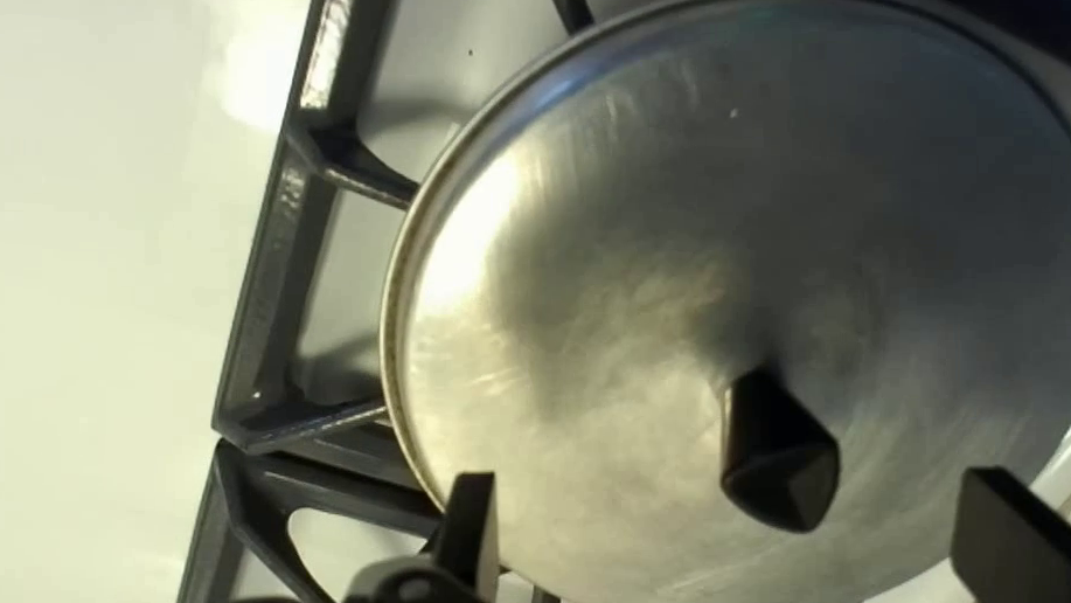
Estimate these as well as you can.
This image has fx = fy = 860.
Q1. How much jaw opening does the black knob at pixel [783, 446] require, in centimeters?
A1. ~2.8 cm

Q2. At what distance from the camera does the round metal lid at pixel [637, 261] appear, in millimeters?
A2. ~171 mm

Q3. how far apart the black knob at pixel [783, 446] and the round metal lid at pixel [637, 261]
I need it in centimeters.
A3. ~4.7 cm

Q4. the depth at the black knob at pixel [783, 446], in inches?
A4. ~6.1 in

